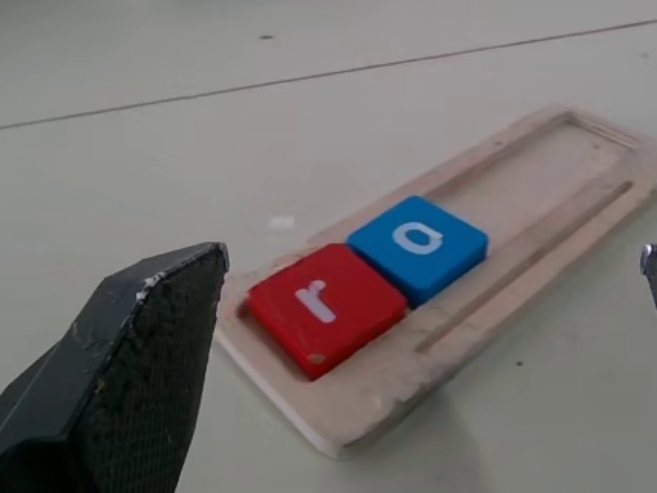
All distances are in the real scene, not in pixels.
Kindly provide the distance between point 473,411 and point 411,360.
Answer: 0.7 inches
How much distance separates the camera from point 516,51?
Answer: 10.5 inches
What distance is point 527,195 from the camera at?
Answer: 7.4 inches
